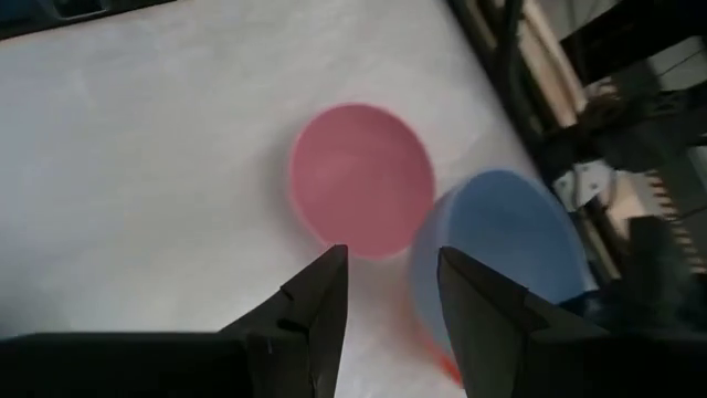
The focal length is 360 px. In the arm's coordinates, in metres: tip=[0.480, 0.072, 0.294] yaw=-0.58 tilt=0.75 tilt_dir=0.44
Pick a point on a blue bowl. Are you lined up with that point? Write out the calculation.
Blue bowl: at (499, 219)
Going straight down, the gripper lands at: (240, 285)
Gap right in the image ≈ 0.179 m
Gap up in the image ≈ 0.052 m
Image right, in the arm's axes = (cos(yaw), sin(yaw)) = (cos(-0.58), sin(-0.58)) = (0.836, -0.548)
Image up, in the arm's axes = (-sin(yaw), cos(yaw)) = (0.548, 0.836)
Move = gap right * image right + gap up * image up = 0.179 * (0.836, -0.548) + 0.052 * (0.548, 0.836) = (0.178, -0.055) m
Target = tip + move = (0.480, 0.072) + (0.178, -0.055) = (0.658, 0.017) m
Length of the move = sqrt(0.178^2 + (-0.055)^2) = 0.186 m
Lined up (within 0.02 m)? 0.186 >= 0.02, so no
